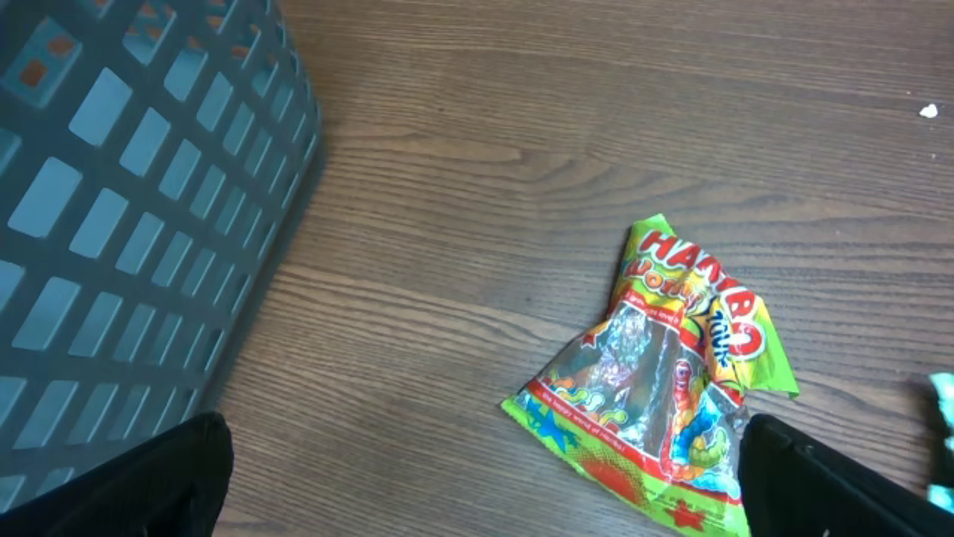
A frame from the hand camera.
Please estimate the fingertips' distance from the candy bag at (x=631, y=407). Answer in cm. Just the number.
19.5

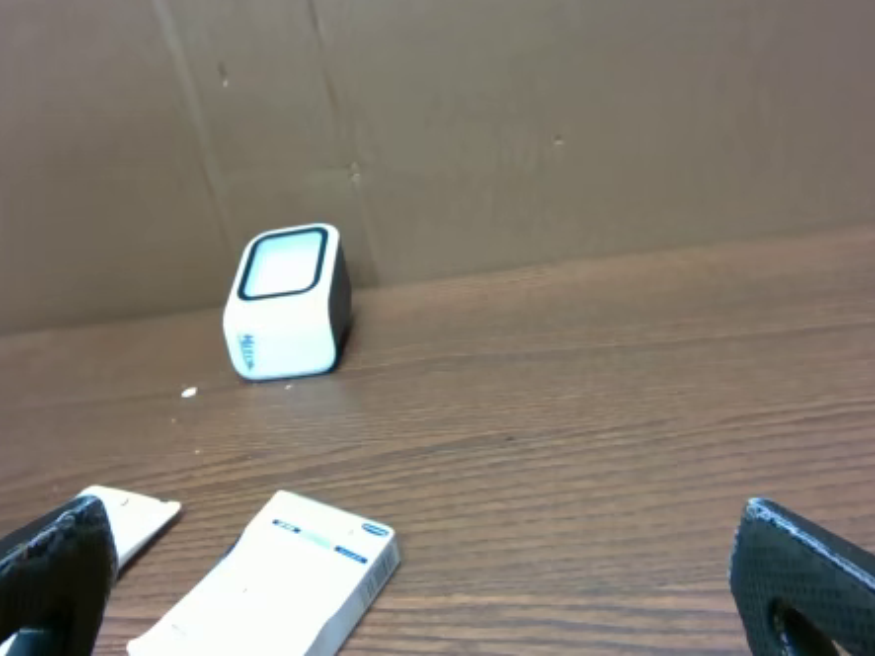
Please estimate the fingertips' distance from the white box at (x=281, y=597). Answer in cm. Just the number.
23.1

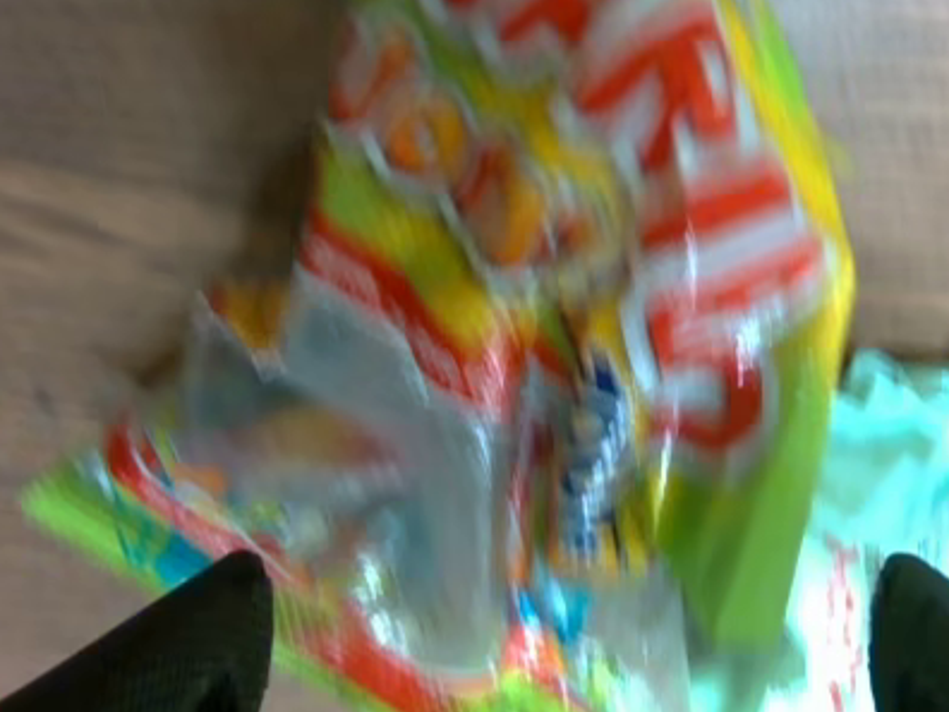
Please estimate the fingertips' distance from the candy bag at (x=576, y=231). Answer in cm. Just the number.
4.5

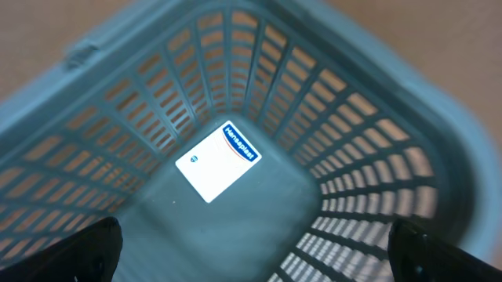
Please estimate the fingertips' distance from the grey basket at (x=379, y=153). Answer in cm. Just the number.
19.7

